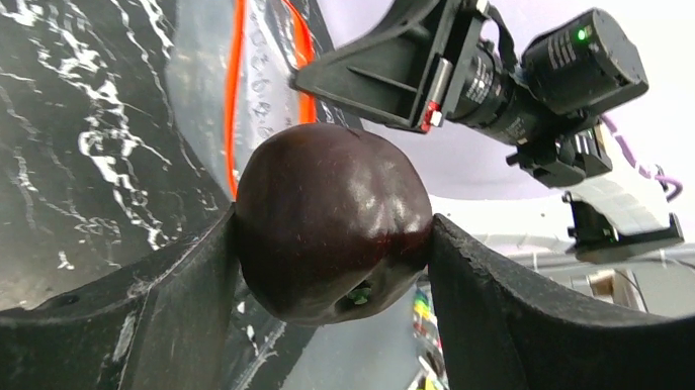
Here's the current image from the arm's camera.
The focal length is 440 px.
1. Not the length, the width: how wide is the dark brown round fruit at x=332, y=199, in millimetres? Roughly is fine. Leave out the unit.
55
